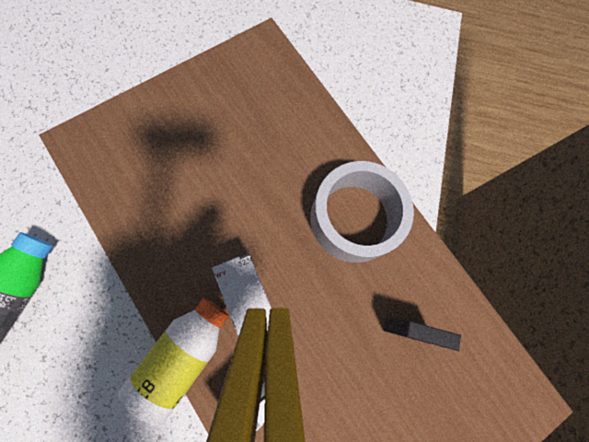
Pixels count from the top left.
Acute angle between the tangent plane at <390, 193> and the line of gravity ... 0 degrees
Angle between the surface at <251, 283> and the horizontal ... 0 degrees
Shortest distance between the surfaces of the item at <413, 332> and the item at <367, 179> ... 6.1 cm
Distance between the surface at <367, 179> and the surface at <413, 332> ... 15.8 cm
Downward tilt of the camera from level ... 76 degrees
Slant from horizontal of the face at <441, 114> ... 0 degrees
